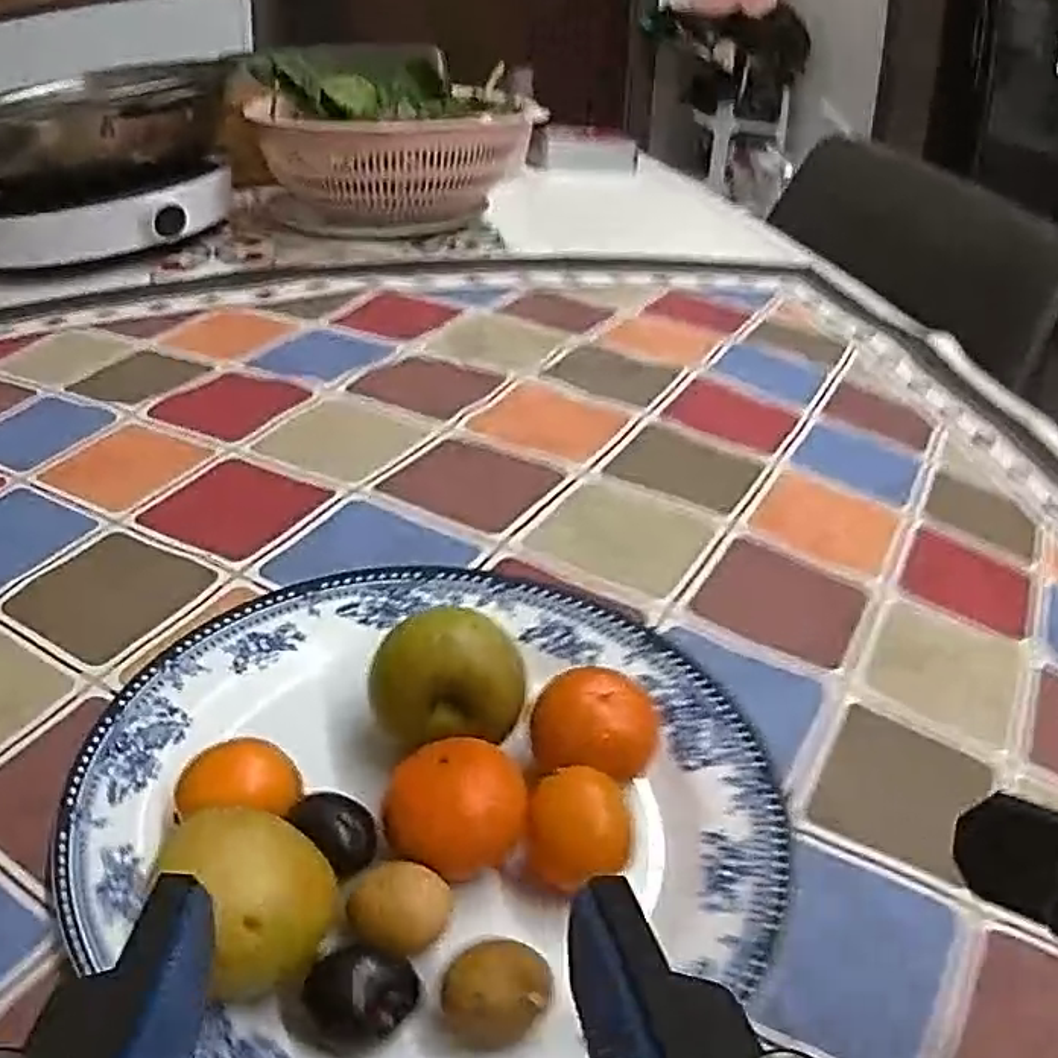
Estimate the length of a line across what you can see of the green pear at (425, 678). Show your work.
Actual size ≈ 4.7 cm
Edge pixels: (366, 685), (526, 667)
Apparent size = √((526 - 366)² + (685 - 667)²) = 161 px
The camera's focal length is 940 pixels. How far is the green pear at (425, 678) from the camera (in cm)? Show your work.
Depth = focal length × actual size / apparent size = 940 × 4.7 / 161 = 27.4 cm
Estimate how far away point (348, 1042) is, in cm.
20.9
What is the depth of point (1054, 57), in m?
1.085
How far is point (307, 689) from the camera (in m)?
0.313
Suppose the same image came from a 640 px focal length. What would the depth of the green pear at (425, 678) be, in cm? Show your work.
Depth = focal length × actual size / apparent size = 640 × 4.7 / 161 = 18.7 cm
